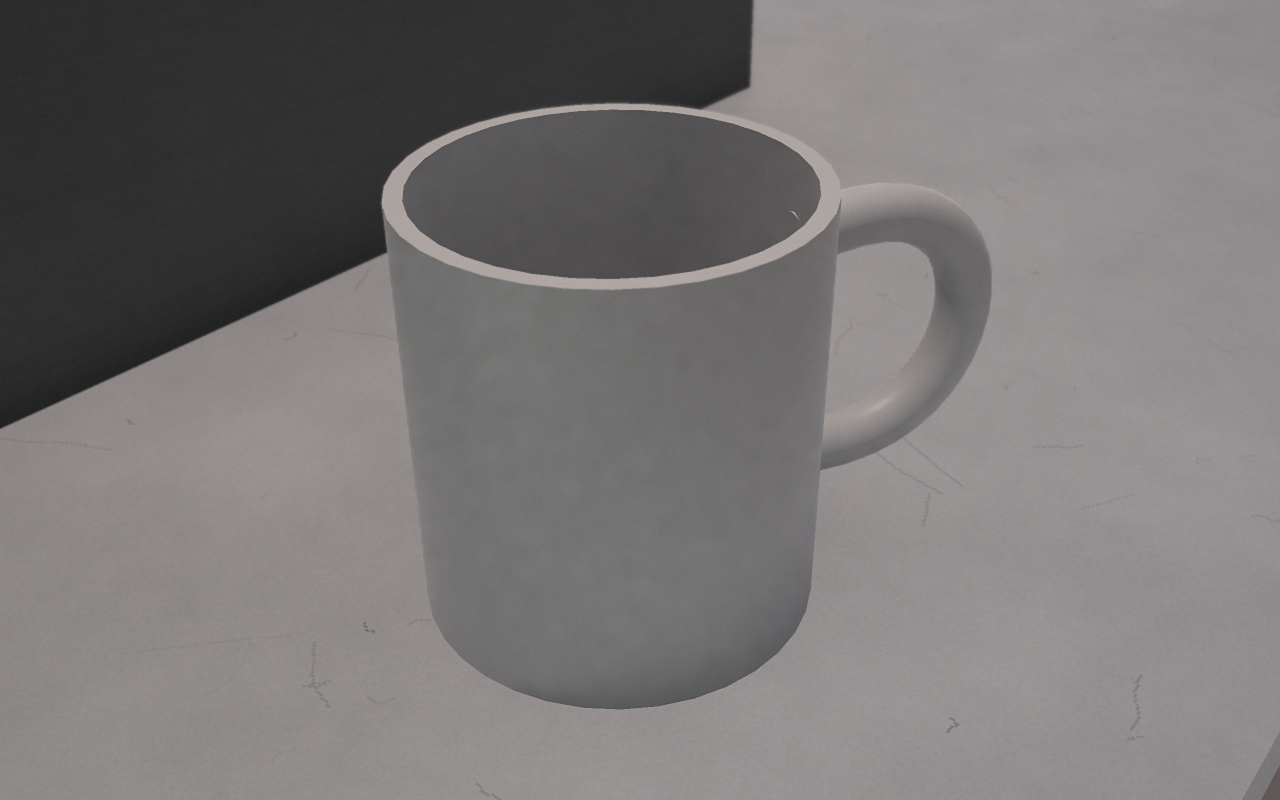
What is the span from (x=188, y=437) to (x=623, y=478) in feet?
0.423

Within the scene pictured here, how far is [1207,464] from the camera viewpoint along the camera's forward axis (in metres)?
0.272

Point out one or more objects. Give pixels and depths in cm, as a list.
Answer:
- mug [645, 398]: 18.5 cm

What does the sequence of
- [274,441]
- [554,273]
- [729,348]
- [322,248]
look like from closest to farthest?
[729,348] < [554,273] < [274,441] < [322,248]

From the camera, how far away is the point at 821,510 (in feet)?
0.853

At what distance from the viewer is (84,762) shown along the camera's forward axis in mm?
208

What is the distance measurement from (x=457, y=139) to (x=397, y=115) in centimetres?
12.9

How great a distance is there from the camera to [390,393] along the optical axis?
297 millimetres

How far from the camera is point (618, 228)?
24.3 cm

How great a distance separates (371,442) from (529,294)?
113 mm

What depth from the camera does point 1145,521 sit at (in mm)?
257

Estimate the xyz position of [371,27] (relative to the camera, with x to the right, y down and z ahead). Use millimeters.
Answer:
(-65, -90, 326)

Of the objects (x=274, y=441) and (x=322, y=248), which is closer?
(x=274, y=441)

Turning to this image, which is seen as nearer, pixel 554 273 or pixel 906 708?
pixel 906 708

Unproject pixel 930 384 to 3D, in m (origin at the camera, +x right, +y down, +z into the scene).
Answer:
(0.052, -0.003, 0.244)

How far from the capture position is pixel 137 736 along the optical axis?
0.212m

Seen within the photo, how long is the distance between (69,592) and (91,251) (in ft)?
0.270

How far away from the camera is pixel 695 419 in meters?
0.189
